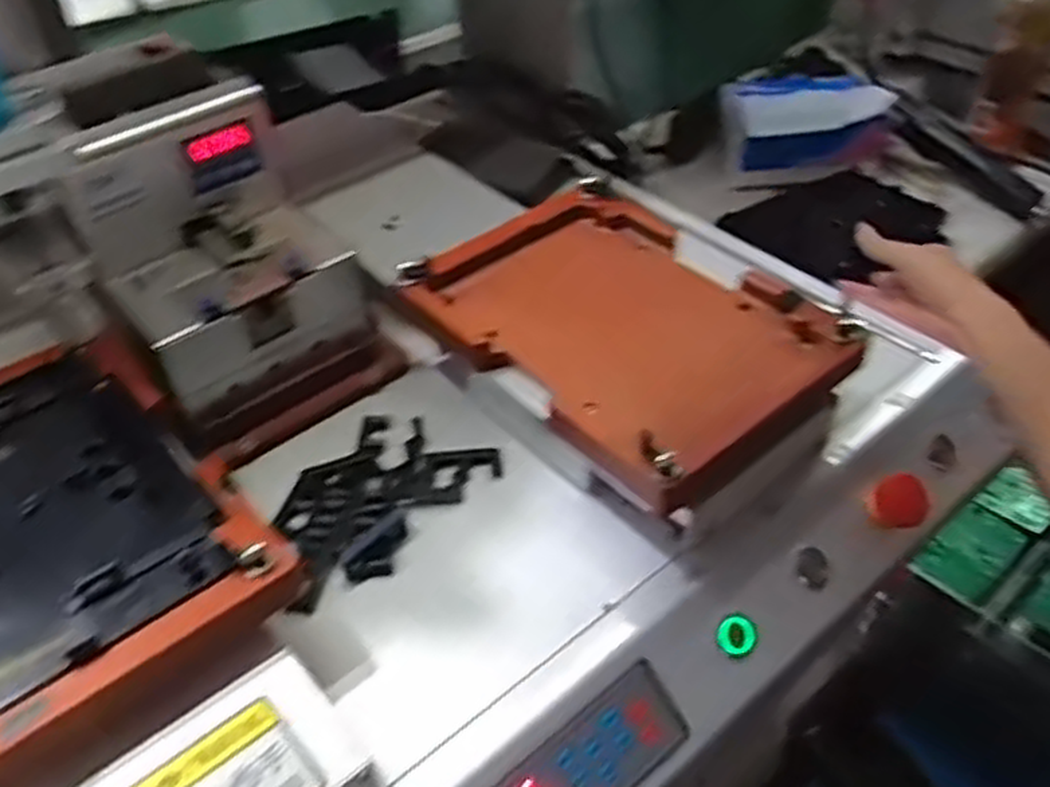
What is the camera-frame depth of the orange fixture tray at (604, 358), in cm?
50.8
